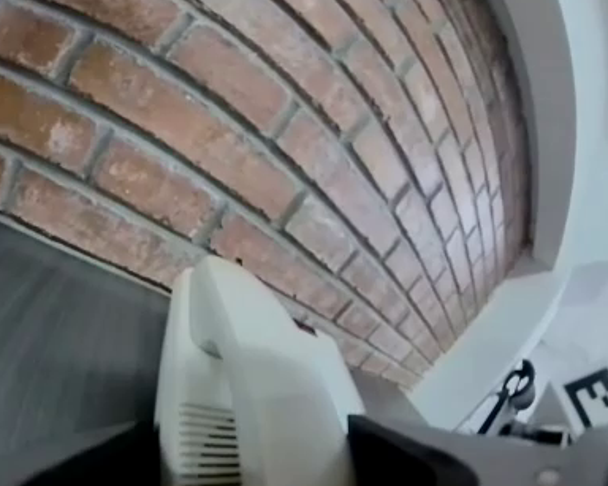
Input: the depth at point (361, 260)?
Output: The z-distance from the camera to point (361, 260) is 345 millimetres.
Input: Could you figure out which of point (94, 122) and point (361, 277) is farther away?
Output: In this photo, of point (94, 122) and point (361, 277), the more distant one is point (361, 277).
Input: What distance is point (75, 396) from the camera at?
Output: Point (75, 396) lies at roughly 62 millimetres from the camera.
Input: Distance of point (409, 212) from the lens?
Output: The z-distance from the camera to point (409, 212) is 362 millimetres.
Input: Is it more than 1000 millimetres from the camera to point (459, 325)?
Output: nope
